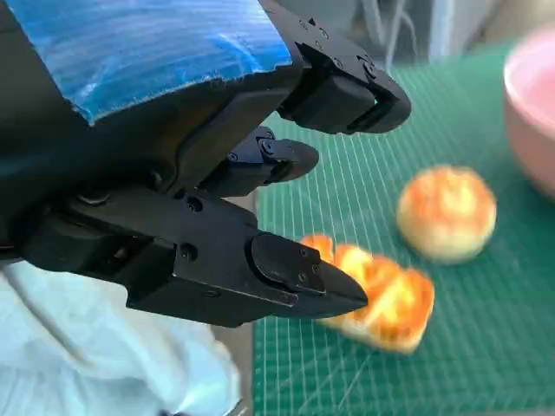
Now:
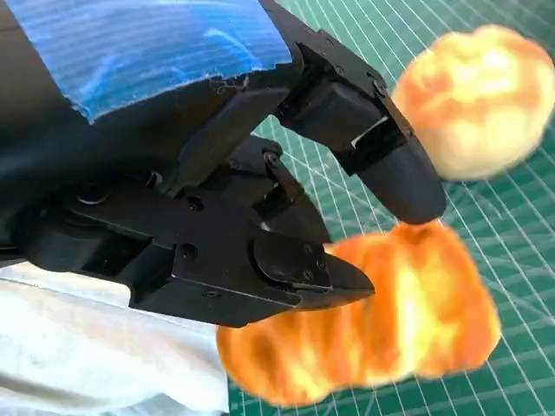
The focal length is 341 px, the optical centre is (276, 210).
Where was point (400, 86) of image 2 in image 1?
[408, 189]
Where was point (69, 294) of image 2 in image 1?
hidden
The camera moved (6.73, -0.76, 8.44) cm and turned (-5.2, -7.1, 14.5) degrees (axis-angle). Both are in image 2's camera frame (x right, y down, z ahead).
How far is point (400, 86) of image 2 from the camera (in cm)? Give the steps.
In image 1: (408, 189)
Lens distortion: small
With the camera's turn undone = (408, 189) rotated by (5.2, 7.1, -14.5) degrees = (447, 115)
Shift in x = 447 − 400 = 47 px
Pixels from centre = 447 − 276 = 171 px
Depth = (focal length × move right − pixels from centre × move ahead) / shift = (341 × 6.73 − 171 × 8.44) / 47 = (2294.93 − 1443.24) / 47 = 851.69 / 47 = 18.1 cm
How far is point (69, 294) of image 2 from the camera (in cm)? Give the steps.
In image 1: hidden, so can't triangulate
Estimated depth ≈ 31.1 cm
